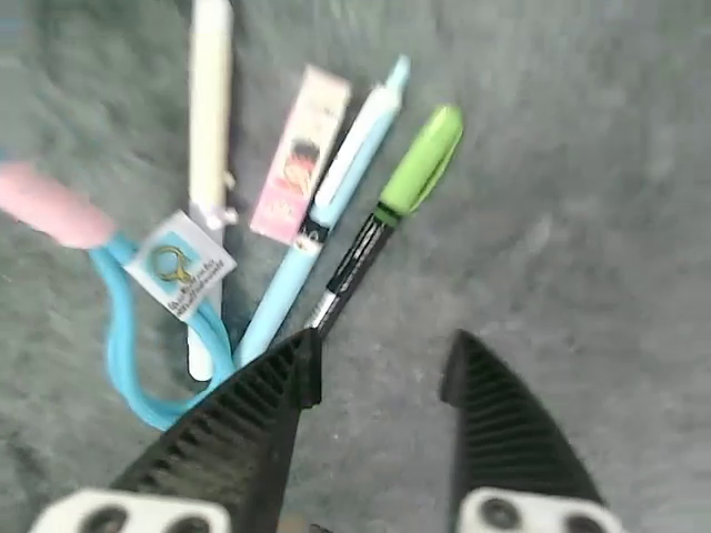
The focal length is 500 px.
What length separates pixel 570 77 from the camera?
0.606 feet

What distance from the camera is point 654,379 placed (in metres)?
0.213

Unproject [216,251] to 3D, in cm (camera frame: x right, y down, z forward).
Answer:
(-5.5, -0.6, 18.3)

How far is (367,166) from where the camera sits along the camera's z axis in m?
0.183

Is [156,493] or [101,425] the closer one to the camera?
[156,493]

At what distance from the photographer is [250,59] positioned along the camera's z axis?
0.178m

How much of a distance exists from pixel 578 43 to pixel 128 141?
0.166 m

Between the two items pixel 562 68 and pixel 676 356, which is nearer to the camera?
pixel 562 68

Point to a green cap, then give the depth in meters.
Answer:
(413, 179), 0.181 meters

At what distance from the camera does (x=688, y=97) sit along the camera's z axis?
188 mm

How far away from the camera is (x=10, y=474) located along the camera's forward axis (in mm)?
210

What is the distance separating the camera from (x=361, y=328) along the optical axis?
202 millimetres

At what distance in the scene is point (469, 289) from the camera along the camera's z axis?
0.200 m

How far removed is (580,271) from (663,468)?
103 mm

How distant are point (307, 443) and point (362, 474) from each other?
28mm

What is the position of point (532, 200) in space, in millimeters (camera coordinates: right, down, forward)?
(64, -26, 194)

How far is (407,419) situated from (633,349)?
9.9 centimetres
